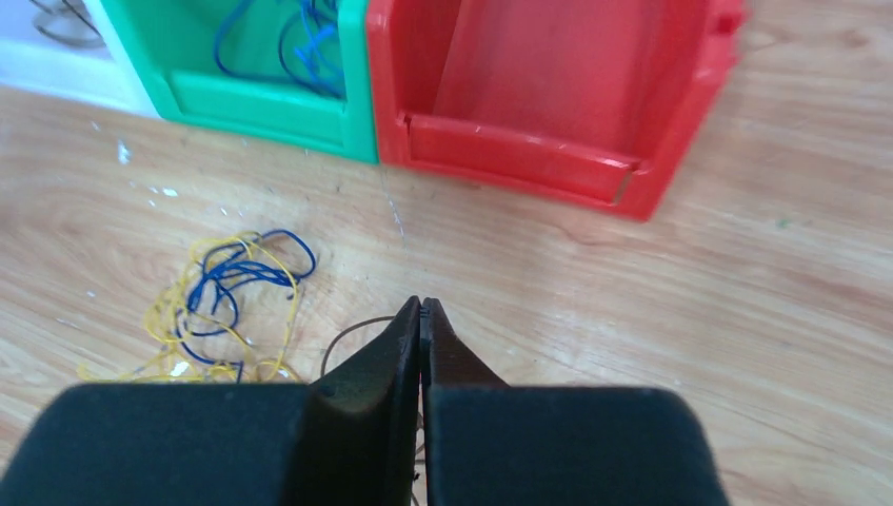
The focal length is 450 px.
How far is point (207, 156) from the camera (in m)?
0.260
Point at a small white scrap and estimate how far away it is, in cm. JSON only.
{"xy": [122, 147], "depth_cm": 27.1}
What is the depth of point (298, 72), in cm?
24.4
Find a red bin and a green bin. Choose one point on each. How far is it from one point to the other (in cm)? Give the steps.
Red bin: pixel (543, 95), depth ~ 22.5 cm
Green bin: pixel (165, 28), depth ~ 20.9 cm
Difference in the image plane ~ 18.1 cm
Depth difference = 22.5 - 20.9 = 1.6 cm
Total distance = sqrt(difference in the image plane**2 + depth difference**2) = sqrt(18.1**2 + 1.6**2) = 18.2 cm
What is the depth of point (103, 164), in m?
0.273
